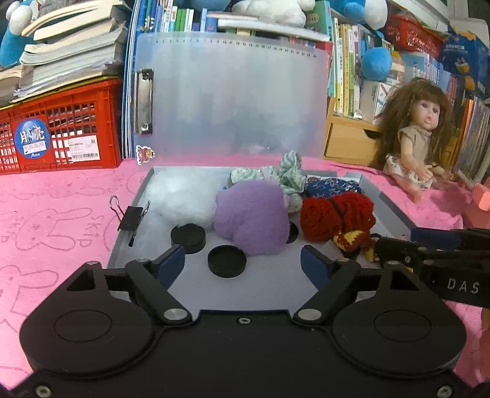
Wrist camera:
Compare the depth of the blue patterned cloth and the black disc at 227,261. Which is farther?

the blue patterned cloth

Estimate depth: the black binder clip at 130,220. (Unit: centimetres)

18.1 centimeters

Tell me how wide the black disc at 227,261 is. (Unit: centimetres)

3.3 centimeters

